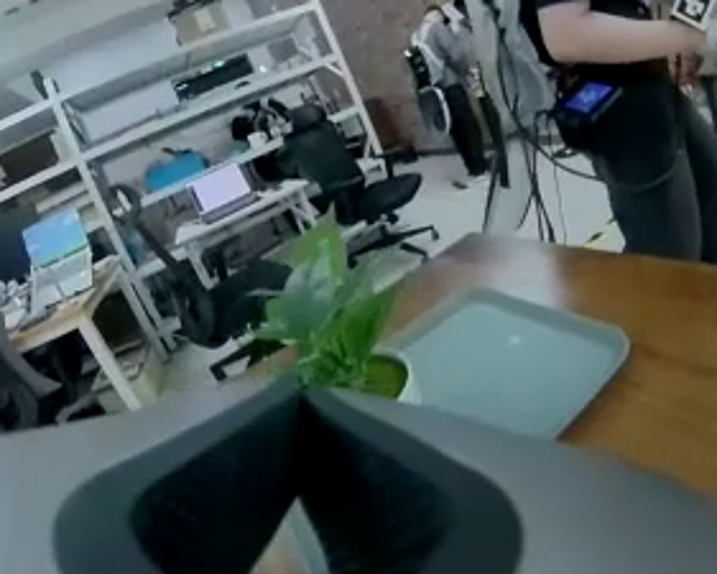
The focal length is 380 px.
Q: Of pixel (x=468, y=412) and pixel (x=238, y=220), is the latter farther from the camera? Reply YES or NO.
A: YES
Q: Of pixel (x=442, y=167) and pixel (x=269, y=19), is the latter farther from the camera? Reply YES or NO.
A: NO
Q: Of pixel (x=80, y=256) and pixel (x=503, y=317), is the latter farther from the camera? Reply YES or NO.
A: NO
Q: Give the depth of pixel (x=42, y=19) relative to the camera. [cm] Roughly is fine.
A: Depth: 190 centimeters.
